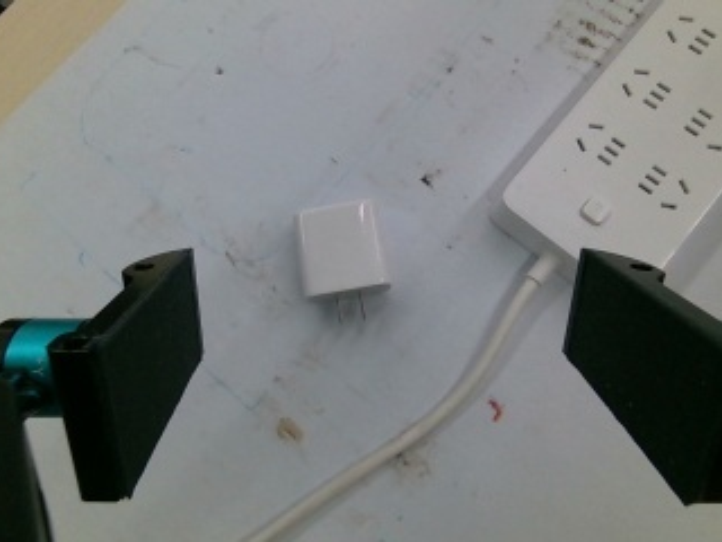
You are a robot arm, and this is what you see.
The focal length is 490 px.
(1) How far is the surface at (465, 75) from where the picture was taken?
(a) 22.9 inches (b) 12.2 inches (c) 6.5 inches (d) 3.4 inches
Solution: (b)
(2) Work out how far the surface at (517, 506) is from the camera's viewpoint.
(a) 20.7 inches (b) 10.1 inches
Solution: (b)
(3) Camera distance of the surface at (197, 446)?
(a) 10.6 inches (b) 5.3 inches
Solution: (a)
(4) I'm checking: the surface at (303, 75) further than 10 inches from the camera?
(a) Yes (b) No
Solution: (a)
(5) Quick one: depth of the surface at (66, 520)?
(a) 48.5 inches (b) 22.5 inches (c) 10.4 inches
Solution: (c)
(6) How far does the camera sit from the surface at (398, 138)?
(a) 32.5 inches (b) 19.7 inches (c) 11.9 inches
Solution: (c)
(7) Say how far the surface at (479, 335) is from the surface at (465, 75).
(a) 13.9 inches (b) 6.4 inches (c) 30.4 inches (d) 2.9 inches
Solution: (b)
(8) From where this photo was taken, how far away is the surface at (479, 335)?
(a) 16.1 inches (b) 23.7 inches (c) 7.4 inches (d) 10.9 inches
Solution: (d)
